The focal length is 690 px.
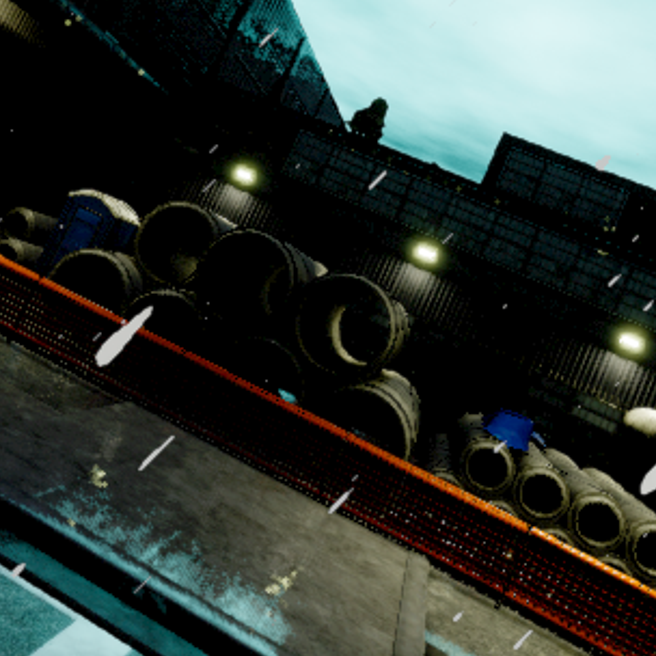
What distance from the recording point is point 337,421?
16852mm

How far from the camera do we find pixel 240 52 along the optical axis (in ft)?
97.7

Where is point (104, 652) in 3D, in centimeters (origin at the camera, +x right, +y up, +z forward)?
(-176, -246, 596)

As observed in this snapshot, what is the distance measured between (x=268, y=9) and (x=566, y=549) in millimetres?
27061

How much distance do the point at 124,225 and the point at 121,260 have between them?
145 inches

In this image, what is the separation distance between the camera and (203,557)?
7682 mm

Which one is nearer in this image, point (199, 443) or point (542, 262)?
point (199, 443)

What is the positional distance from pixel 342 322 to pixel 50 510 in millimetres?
13970

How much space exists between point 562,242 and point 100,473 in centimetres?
1504

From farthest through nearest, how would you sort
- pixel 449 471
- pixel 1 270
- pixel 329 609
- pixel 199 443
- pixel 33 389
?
pixel 449 471 → pixel 1 270 → pixel 199 443 → pixel 33 389 → pixel 329 609

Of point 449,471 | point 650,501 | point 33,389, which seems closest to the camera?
point 33,389

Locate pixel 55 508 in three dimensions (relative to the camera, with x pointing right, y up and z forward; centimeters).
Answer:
(-268, -167, 716)

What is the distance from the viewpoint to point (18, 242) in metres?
17.9

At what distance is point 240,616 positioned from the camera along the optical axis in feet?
22.7

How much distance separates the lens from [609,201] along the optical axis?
22186 millimetres

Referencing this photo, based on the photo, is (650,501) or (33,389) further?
(650,501)

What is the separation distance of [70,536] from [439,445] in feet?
39.2

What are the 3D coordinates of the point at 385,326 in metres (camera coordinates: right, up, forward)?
(1.65, 0.22, 20.30)

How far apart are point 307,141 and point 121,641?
1680cm

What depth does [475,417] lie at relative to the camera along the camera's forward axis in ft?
59.3

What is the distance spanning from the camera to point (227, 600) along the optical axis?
23.2 ft

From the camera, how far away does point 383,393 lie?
1302cm

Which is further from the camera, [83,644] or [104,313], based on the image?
[104,313]
